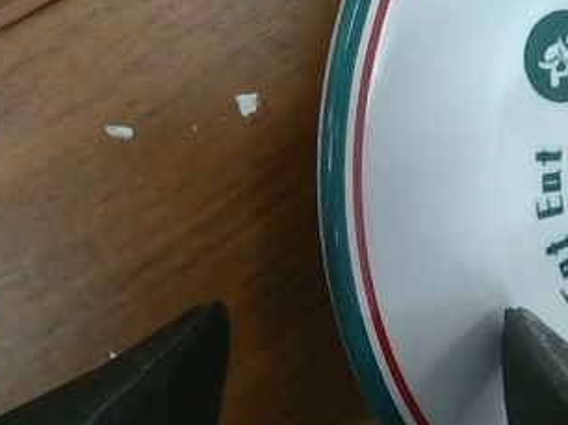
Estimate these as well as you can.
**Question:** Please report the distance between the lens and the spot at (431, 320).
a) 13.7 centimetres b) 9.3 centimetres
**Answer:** a

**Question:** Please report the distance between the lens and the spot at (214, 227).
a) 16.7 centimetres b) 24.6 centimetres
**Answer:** a

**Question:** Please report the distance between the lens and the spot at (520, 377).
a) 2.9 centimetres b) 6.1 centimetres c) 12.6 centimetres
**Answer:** c

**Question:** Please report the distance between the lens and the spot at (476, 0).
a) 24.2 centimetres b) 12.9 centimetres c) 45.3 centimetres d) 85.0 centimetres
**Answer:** b

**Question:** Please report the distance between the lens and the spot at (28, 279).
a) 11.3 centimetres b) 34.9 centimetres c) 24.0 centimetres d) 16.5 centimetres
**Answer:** d

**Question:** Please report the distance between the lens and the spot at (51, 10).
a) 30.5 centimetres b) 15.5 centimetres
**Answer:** b

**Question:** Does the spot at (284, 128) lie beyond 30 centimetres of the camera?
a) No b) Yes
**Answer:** a

